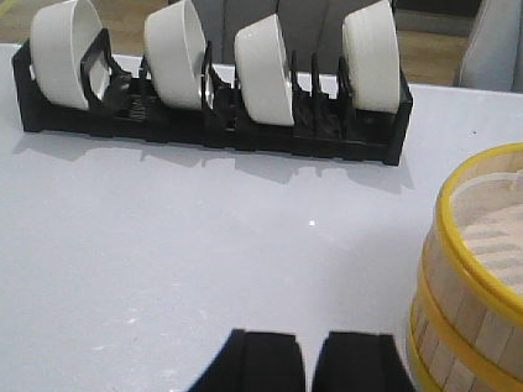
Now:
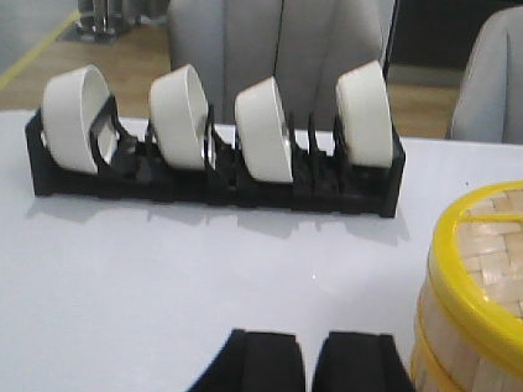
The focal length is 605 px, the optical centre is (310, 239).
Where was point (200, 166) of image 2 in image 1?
[197, 105]
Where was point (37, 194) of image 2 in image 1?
[26, 130]
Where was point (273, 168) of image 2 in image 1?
[274, 110]
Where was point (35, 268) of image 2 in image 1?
[24, 207]
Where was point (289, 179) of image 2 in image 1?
[290, 123]
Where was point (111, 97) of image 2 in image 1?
[104, 30]
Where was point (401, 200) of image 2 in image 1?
[405, 148]
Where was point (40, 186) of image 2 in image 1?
[28, 121]
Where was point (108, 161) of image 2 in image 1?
[100, 97]
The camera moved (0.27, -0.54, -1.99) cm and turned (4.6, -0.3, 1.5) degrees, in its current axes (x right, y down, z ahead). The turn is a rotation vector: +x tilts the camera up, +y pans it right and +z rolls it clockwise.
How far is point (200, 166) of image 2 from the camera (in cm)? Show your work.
In image 1: (197, 105)
Lens distortion: small
With the camera's turn undone = (197, 105) rotated by (-4.6, 0.3, -1.5) degrees = (199, 158)
Disparity in y = 158 − 166 = -8 px, too small to triangulate
Depth by eye ≈ 68.3 cm
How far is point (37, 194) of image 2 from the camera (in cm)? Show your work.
In image 1: (26, 130)
Lens distortion: small
With the camera's turn undone = (26, 130) rotated by (-4.6, 0.3, -1.5) degrees = (31, 187)
Disparity in y = 187 − 194 = -7 px, too small to triangulate
Depth by eye ≈ 66.9 cm
